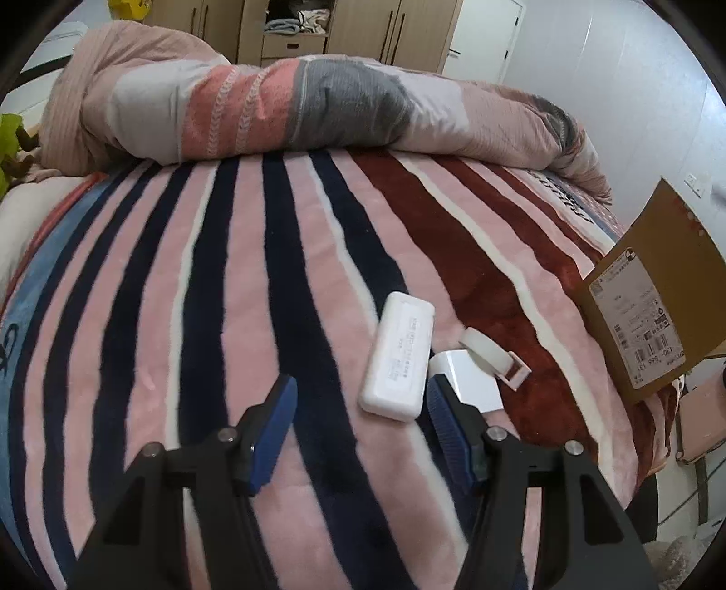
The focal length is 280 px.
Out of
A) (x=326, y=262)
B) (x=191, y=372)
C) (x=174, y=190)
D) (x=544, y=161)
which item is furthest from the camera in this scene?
(x=544, y=161)

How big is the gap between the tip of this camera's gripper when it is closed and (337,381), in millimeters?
36

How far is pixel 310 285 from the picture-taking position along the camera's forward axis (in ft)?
0.671

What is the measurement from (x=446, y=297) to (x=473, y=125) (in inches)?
16.71

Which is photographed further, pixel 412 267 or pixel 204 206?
pixel 204 206

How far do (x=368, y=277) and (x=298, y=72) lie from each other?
1.204 ft

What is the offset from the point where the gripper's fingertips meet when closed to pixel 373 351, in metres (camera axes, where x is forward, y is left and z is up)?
(0.038, -0.007, 0.008)

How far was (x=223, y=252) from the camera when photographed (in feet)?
0.708

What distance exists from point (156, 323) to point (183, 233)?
10.7cm

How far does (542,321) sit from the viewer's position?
0.220m

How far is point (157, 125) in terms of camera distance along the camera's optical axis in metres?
0.247

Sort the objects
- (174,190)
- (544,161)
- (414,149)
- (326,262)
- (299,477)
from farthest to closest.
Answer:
1. (544,161)
2. (414,149)
3. (174,190)
4. (326,262)
5. (299,477)

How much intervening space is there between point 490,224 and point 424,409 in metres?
0.251

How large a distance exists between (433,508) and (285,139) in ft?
1.484

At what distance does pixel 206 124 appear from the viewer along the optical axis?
0.279m

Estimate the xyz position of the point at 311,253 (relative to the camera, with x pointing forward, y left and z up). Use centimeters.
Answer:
(22.7, 4.2, 4.5)

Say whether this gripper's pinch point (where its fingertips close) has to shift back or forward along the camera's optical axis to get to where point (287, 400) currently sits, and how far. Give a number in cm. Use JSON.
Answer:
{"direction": "back", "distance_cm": 2.4}

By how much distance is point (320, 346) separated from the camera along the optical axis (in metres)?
0.174

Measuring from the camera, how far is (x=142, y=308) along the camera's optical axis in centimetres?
16.6

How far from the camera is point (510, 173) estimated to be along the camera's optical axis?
1.660 feet

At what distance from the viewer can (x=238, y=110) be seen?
0.927ft

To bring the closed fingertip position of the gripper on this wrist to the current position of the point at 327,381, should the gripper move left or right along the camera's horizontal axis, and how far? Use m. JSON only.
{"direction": "left", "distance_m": 0.020}

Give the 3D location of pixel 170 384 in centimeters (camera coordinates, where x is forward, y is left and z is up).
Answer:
(13.9, 12.0, -4.8)

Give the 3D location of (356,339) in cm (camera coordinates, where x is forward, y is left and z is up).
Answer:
(18.2, 0.3, -2.1)

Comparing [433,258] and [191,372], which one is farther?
[433,258]

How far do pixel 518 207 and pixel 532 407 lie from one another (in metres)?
0.328

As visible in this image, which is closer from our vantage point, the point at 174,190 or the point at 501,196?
the point at 174,190
